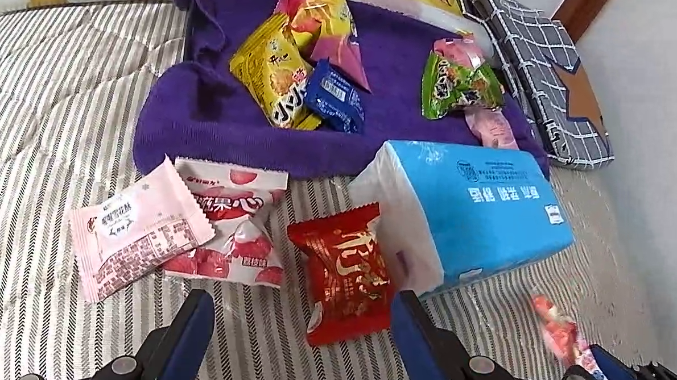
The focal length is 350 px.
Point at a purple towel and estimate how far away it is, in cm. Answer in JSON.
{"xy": [195, 131], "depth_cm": 18.1}
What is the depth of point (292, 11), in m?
0.262
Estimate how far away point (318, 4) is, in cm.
25.0
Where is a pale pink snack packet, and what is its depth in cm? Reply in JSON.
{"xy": [138, 233], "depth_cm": 17.4}
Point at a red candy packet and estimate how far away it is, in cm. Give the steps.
Location: (346, 267)
Endpoints: (332, 215), (354, 339)
Apparent size = sqrt((354 - 332)^2 + (339 - 215)^2) = 126 px
Actual size ≈ 6.9 cm
Distance from the camera = focal length * actual size / apparent size = 350 * 6.9 / 126 = 19.2 cm
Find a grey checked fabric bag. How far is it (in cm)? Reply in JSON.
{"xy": [548, 80], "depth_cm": 41.1}
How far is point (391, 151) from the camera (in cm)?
19.1
